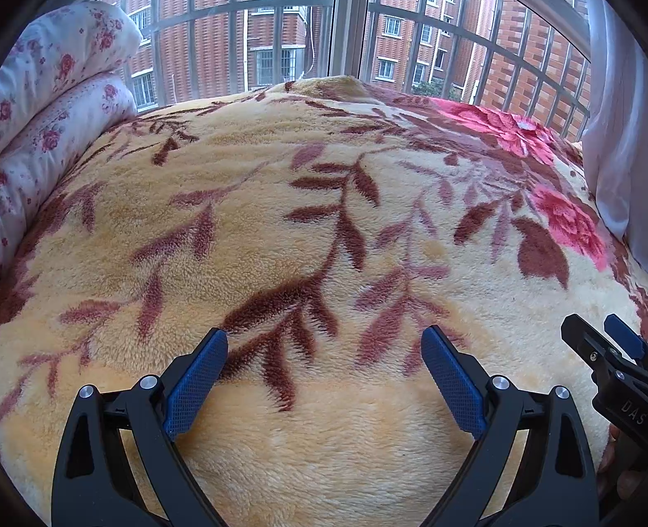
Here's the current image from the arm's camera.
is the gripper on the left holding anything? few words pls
No, its jaws are open and empty
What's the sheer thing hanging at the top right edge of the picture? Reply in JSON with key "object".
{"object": "curtain"}
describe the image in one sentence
A fluffy cream blanket with maroon leaves and pink flowers is spread out in front of a barred window facing brick buildings, with black gripper jaws with blue pads in the foreground.
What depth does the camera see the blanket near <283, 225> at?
About 6.5 inches from the camera.
